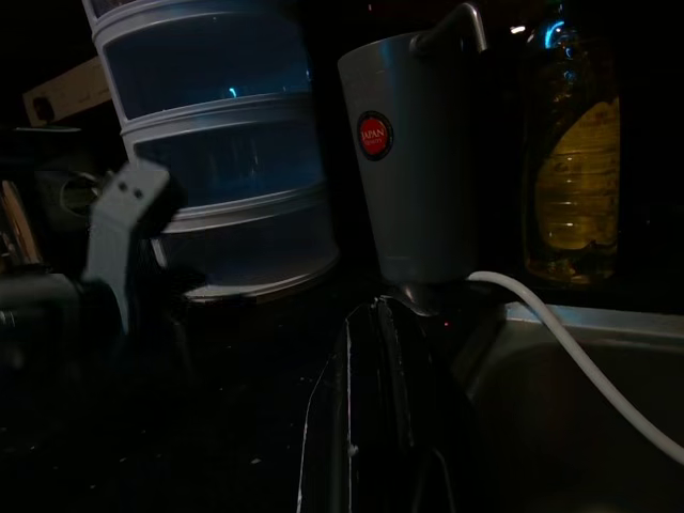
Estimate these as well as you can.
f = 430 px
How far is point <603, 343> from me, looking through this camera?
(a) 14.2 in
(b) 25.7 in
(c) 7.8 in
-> (a) 14.2 in
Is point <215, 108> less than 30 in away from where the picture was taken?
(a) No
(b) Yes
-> (b) Yes
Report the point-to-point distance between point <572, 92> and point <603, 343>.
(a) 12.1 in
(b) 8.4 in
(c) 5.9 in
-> (b) 8.4 in
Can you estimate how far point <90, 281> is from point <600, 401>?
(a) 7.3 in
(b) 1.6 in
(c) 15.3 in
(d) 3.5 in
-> (c) 15.3 in
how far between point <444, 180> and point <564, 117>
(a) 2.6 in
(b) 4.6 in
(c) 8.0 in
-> (b) 4.6 in
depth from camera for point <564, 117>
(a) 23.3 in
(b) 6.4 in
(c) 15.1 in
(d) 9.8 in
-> (c) 15.1 in
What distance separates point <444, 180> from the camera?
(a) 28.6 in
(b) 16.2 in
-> (b) 16.2 in
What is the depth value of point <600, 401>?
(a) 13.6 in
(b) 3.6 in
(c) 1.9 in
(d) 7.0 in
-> (a) 13.6 in
